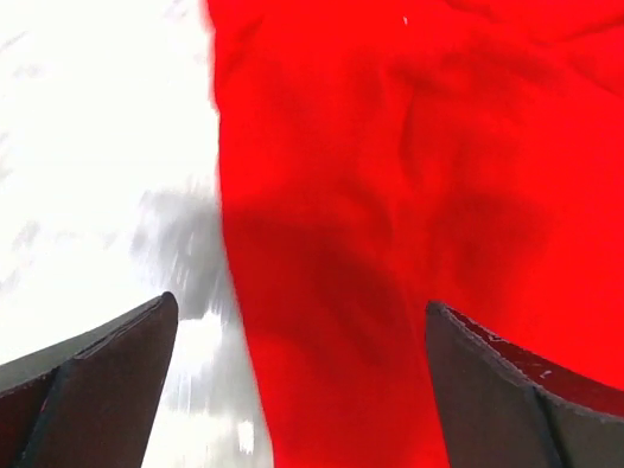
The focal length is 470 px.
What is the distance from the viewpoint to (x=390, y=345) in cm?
17.8

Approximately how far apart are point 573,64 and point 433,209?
6.9 centimetres

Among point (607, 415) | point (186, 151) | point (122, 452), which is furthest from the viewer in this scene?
point (186, 151)

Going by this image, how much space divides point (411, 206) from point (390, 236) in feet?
0.043

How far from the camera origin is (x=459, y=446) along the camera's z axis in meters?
0.110

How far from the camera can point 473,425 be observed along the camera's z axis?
0.100 metres

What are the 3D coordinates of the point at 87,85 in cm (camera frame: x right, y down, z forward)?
(-7.2, -4.8, 15.1)

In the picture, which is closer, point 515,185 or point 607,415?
point 607,415

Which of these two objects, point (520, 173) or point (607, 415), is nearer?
point (607, 415)

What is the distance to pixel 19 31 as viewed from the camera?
147 mm

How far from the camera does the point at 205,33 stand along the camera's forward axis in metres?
0.151

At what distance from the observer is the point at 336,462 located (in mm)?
185

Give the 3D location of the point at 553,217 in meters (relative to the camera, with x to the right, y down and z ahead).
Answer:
(0.092, -0.006, 0.175)

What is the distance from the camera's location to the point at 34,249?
0.161 metres

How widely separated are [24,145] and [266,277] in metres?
0.092

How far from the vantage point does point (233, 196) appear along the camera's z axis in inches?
6.41

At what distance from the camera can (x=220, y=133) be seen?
158mm

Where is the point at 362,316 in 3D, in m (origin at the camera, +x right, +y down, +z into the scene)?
(0.019, 0.032, 0.176)

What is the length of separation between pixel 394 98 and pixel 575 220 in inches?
3.35

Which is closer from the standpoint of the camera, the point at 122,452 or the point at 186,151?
the point at 122,452

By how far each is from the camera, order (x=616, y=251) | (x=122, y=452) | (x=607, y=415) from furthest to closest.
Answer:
1. (x=616, y=251)
2. (x=122, y=452)
3. (x=607, y=415)

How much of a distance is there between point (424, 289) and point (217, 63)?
0.109m

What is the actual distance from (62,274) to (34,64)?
0.070 metres
